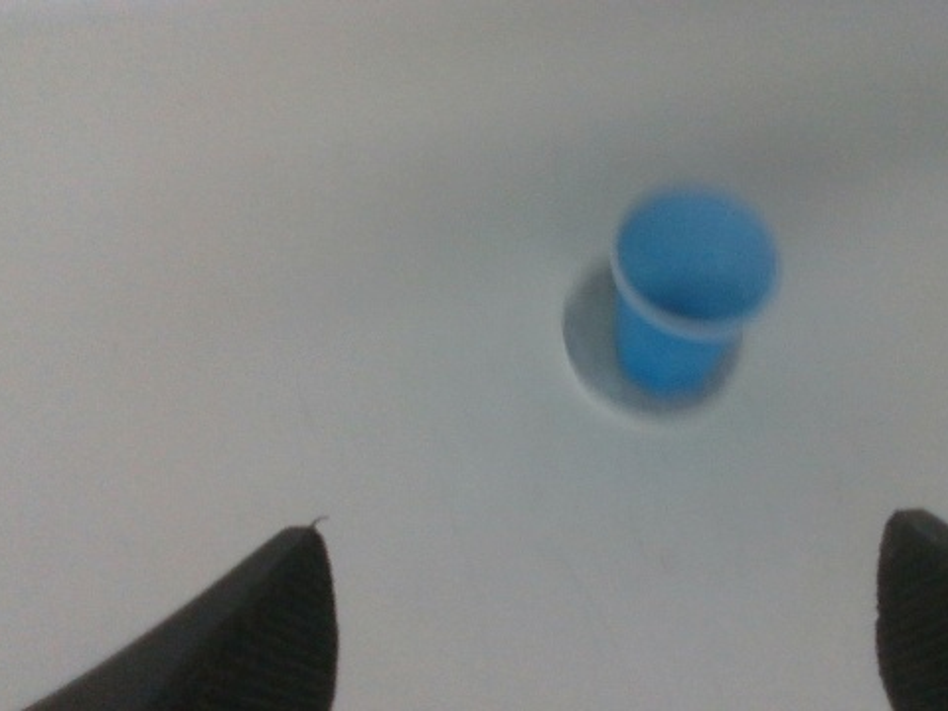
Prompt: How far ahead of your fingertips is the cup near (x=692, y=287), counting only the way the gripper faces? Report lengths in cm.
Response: around 28.7 cm

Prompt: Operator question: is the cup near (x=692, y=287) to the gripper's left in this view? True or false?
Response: false

